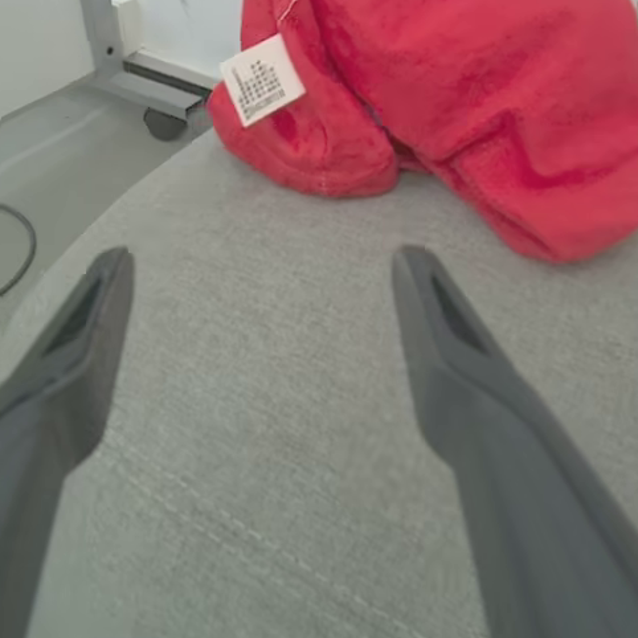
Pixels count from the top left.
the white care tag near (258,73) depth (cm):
25.8
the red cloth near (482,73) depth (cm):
24.7
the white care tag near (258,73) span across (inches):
1.2
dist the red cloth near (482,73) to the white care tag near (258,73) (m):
0.087
